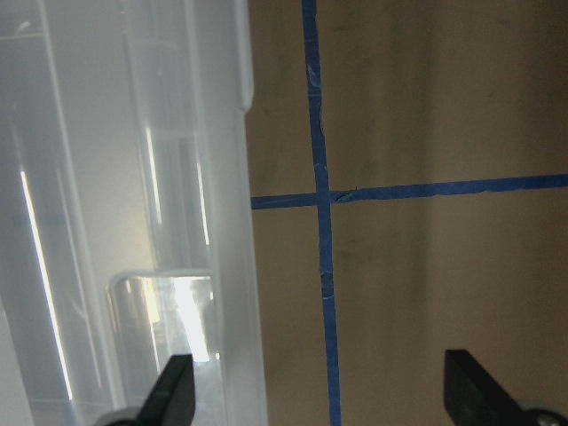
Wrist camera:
Find the depth of the spot at pixel column 453, row 326. Round it.
0.34 m
Could you check which is nearer to the camera, the spot at pixel column 348, row 16 or the spot at pixel column 438, row 350?
The spot at pixel column 348, row 16
which one is more distant the spot at pixel column 533, row 190 or the spot at pixel column 371, row 372
The spot at pixel column 371, row 372
Depth of the spot at pixel column 366, row 152 from the viewer? Round it.
0.31 m
